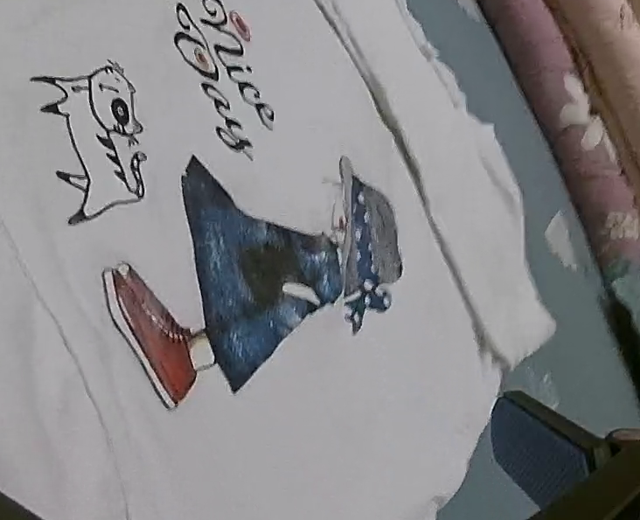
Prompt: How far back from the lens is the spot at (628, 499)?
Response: 2.9 inches.

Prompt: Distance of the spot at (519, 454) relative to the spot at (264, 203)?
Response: 5.9 inches.

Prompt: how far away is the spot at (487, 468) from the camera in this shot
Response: 13.0 inches.

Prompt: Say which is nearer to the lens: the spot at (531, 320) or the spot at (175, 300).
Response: The spot at (175, 300).

